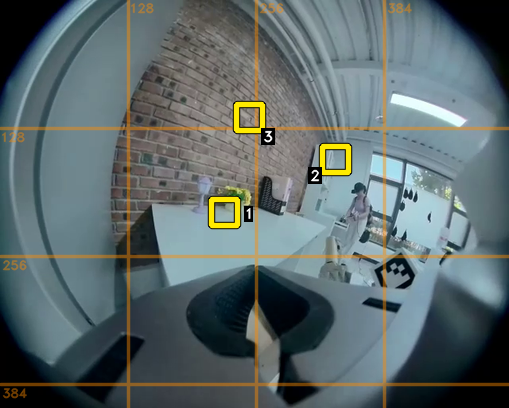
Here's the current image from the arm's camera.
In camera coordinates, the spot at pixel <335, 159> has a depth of 107.4 inches.
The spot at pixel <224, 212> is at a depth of 30.1 inches.
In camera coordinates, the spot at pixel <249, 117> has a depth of 33.4 inches.
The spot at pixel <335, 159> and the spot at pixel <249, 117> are 114.5 inches apart.
